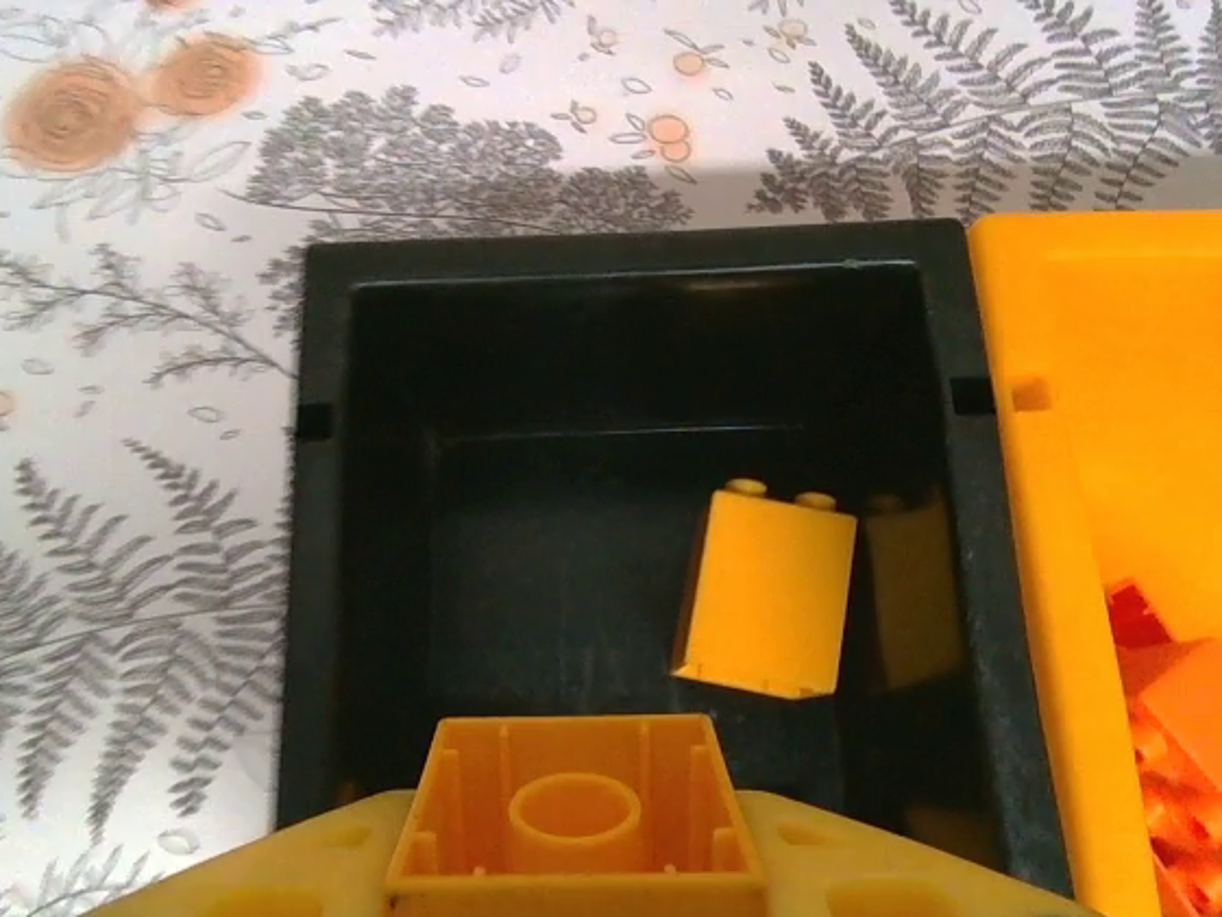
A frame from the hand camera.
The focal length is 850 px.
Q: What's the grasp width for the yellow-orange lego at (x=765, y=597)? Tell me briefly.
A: roughly 3.2 cm
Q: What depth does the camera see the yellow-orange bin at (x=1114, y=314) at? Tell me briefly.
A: Around 16.2 cm.
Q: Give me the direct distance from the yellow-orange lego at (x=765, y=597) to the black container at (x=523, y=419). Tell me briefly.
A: I get 7.5 cm.
